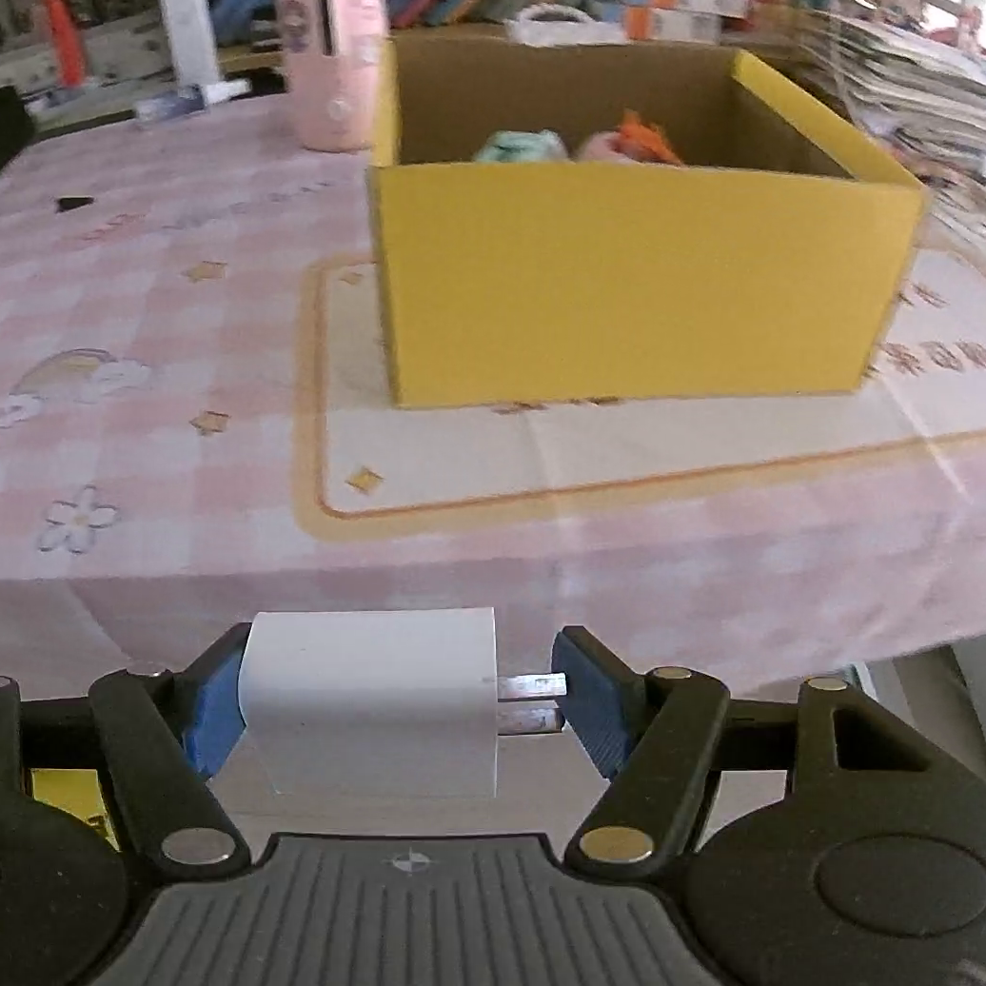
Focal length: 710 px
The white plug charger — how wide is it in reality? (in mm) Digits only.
44
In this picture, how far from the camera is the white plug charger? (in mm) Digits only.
115
